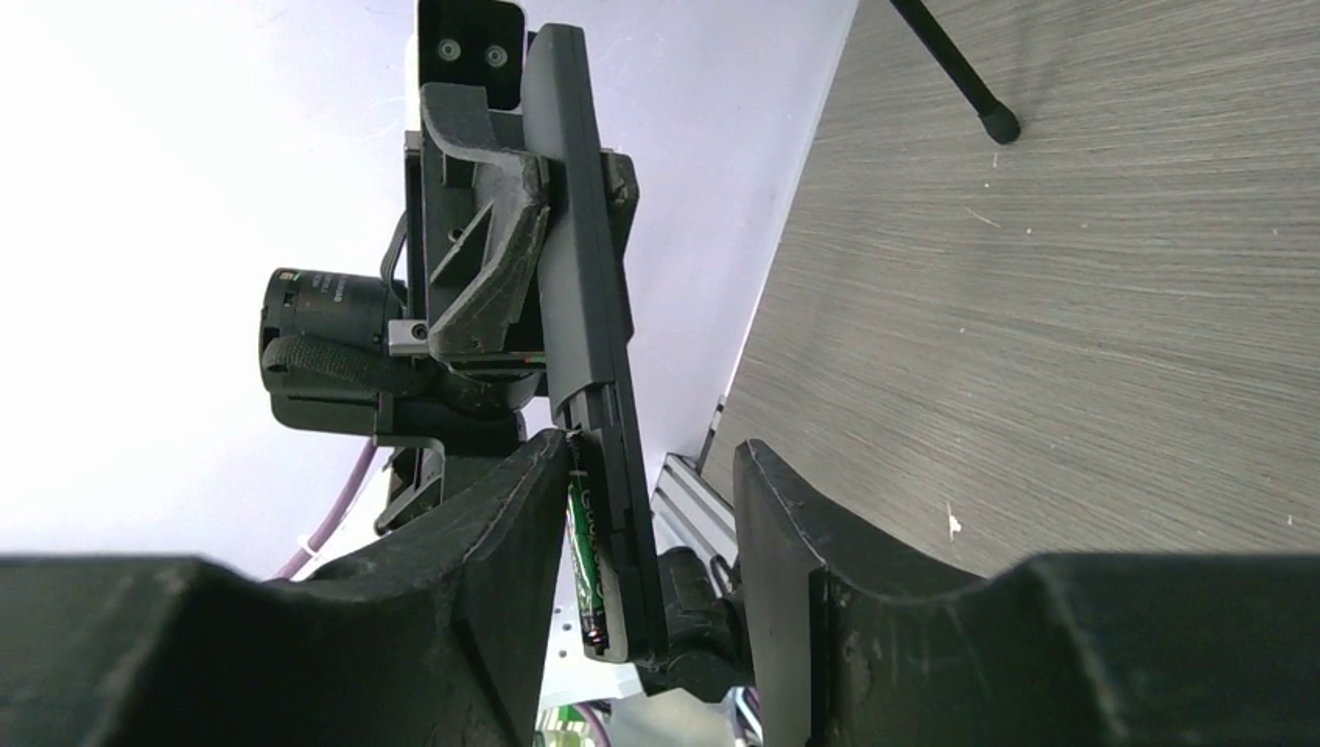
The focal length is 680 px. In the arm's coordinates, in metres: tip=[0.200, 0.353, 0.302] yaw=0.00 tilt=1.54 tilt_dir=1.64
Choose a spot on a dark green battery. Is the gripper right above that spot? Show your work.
Dark green battery: pixel (584, 540)
Going straight down, the gripper lands at: (649, 452)
Gap right in the picture ~ -0.010 m
Gap up in the picture ~ -0.019 m
Picture right, in the arm's axes = (cos(yaw), sin(yaw)) = (cos(0.00), sin(0.00)) = (1.000, 0.000)
Picture up, in the arm's axes = (-sin(yaw), cos(yaw)) = (0.000, 1.000)
Move = gap right * picture right + gap up * picture up = -0.010 * (1.000, 0.000) + (-0.019) * (0.000, 1.000) = (-0.010, -0.019) m
New position = tip + move = (0.200, 0.353) + (-0.010, -0.019) = (0.190, 0.334) m
Distance to move = sqrt((-0.010)**2 + (-0.019)**2) = 0.021 m
Lined up (within 0.02 m)? 0.021 >= 0.02, so no
